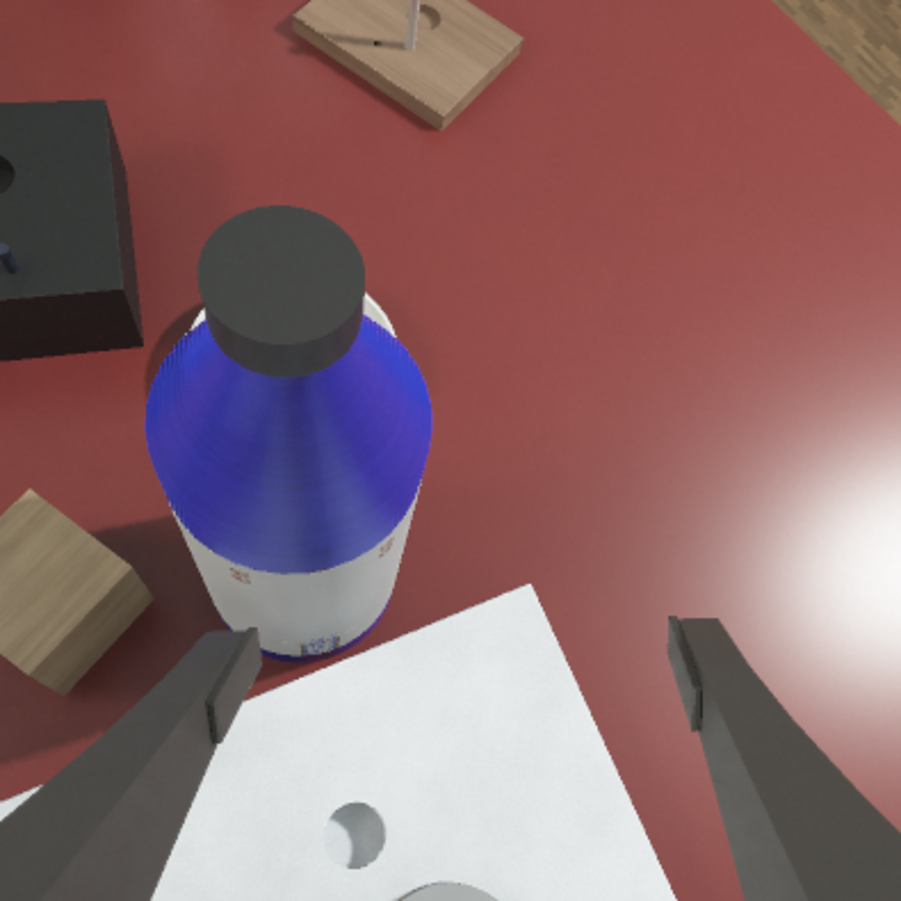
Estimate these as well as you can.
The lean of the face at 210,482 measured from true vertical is 27 degrees.
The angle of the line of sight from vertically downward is 24 degrees.
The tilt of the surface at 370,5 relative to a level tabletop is 0 degrees.
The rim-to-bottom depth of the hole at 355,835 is 1.1 cm.
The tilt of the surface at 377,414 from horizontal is 63 degrees.
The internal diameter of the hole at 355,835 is 2.1 cm.
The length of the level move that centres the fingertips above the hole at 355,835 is 2.7 cm.
